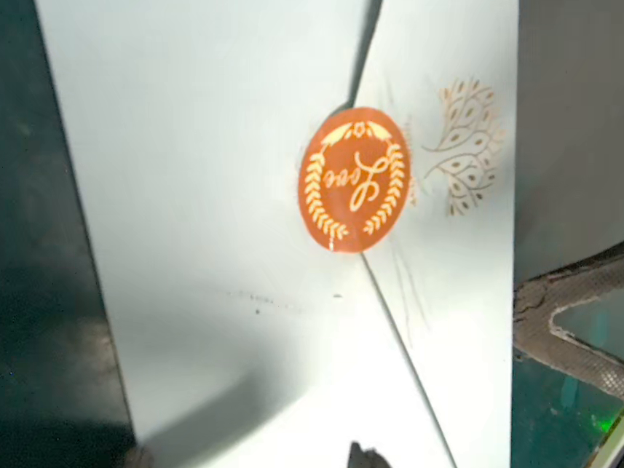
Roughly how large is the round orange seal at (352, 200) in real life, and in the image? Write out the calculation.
Real span ≈ 3.1 cm
Edge pixels: (351, 252), (356, 108)
Span in pixels = √((356 − 351)² + (252 − 108)²) = 144 px
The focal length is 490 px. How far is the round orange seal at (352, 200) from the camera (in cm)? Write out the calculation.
Distance from the camera = focal length × real span ÷ span in pixels = 490 × 3.1 ÷ 144 = 10.5 cm
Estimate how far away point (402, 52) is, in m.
0.112
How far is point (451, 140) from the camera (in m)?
0.128
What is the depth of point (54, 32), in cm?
7.1
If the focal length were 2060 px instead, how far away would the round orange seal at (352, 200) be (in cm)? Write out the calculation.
Distance from the camera = focal length × real span ÷ span in pixels = 2060 × 3.1 ÷ 144 = 44.3 cm
